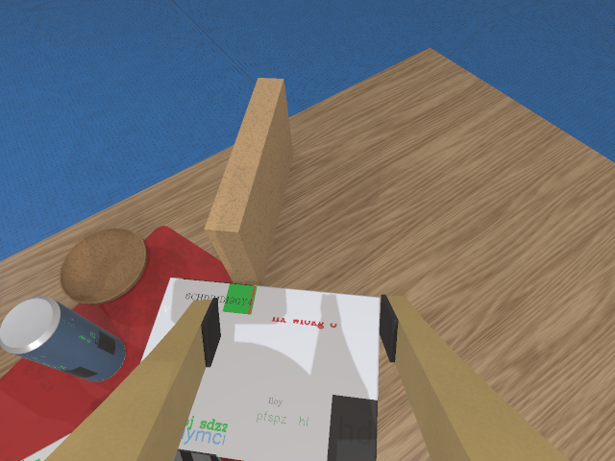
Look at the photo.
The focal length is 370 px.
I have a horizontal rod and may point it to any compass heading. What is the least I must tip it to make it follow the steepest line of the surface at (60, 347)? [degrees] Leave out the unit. 90
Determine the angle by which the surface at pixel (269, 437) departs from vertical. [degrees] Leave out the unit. 90
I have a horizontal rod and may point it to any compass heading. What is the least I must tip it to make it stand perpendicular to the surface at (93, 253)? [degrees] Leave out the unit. 56
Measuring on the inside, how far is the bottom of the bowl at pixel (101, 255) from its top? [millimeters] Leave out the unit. 27
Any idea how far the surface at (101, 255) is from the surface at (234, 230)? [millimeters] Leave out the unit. 267
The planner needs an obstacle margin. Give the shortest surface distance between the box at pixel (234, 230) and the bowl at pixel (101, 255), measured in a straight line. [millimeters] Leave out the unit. 116
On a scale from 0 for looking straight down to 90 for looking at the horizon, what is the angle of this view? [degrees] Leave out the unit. 33
